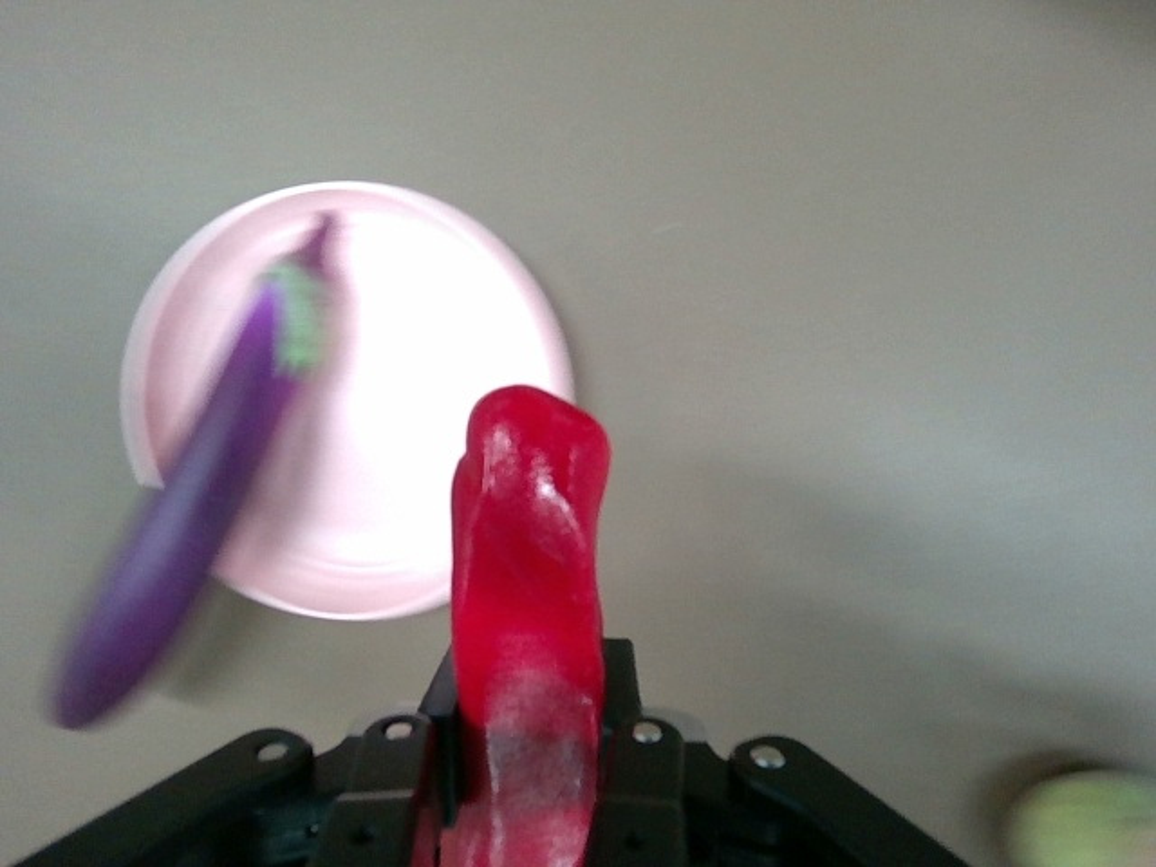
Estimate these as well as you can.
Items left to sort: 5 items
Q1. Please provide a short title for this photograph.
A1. Gripper Holding a Red Pepper

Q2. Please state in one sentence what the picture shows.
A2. The picture shows a black gripper grasping a red, pepper-like object near a pink plate on which a purple eggplant partly rests.

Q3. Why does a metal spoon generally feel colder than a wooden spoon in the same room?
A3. Metal conducts heat away from the hand more quickly than wood does.

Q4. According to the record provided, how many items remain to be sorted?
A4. 5 items

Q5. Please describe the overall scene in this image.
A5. A black gripper holds a glossy red, pepper-like object above a plain grey surface. A purple eggplant lies partly across a round pink plate, extending over its edge. A pale green rounded object is partly visible in the lower right corner.

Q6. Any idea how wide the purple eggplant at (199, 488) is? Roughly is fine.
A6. Around 0.03 m across.

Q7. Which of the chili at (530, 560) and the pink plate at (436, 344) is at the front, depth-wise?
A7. The chili is in front.

